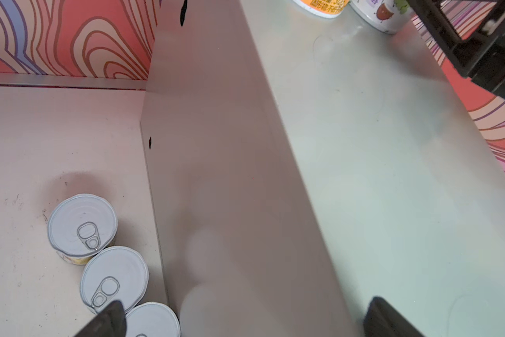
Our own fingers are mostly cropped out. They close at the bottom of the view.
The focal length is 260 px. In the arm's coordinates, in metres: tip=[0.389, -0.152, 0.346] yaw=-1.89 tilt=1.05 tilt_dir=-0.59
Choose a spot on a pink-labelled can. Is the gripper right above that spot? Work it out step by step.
Pink-labelled can: at (380, 4)
Going straight down, the gripper lands at: (141, 326)
Gap right in the image ≈ 0.101 m
Gap up in the image ≈ 0.200 m
Image right, in the arm's axes = (cos(yaw), sin(yaw)) = (cos(-1.89), sin(-1.89)) = (-0.314, -0.949)
Image up, in the arm's axes = (-sin(yaw), cos(yaw)) = (0.949, -0.314)
Move = gap right × image right + gap up × image up = 0.101 × (-0.314, -0.949) + 0.200 × (0.949, -0.314) = (0.158, -0.159) m
Goal = tip + move = (0.389, -0.152) + (0.158, -0.159) = (0.547, -0.311) m
Distance to move = √(0.158² + (-0.159)²) = 0.224 m
Lined up (within 0.02 m)? 0.224 ≥ 0.02, so no
